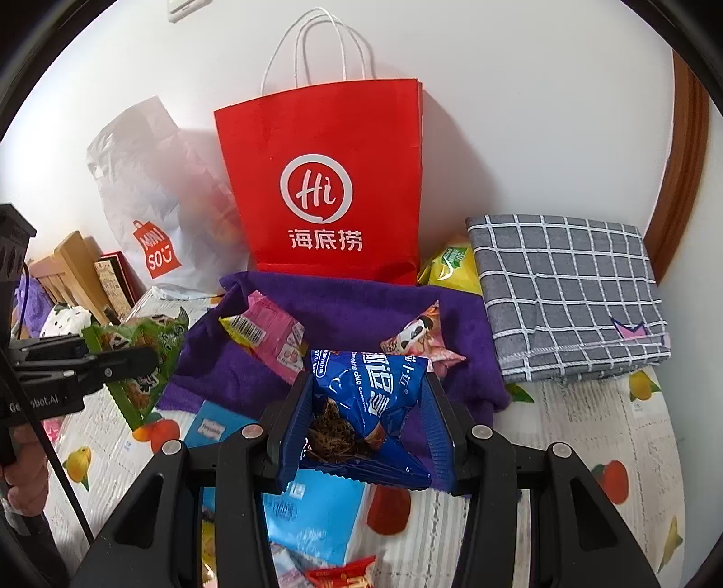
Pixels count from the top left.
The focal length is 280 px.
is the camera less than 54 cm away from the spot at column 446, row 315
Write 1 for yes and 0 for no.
1
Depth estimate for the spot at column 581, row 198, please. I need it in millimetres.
313
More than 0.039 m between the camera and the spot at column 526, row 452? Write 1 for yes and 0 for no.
1
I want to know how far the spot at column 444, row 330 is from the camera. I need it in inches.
12.2
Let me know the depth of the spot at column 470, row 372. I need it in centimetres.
25.2
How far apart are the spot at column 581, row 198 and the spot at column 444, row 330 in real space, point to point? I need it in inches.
12.4
